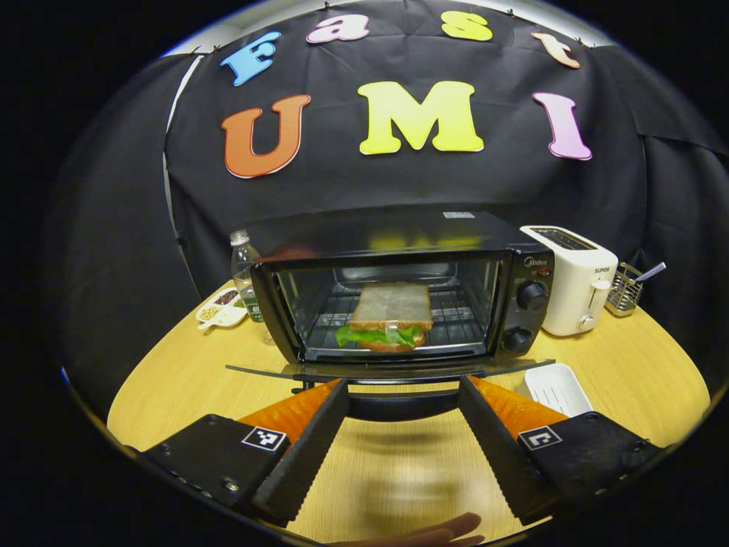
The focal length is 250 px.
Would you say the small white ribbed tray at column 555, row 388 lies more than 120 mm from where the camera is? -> yes
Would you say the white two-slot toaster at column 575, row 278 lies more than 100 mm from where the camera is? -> yes
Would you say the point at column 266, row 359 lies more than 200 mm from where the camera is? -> yes
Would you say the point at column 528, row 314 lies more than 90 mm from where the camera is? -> yes
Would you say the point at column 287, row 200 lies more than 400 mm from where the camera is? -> yes
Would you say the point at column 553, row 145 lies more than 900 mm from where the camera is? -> no
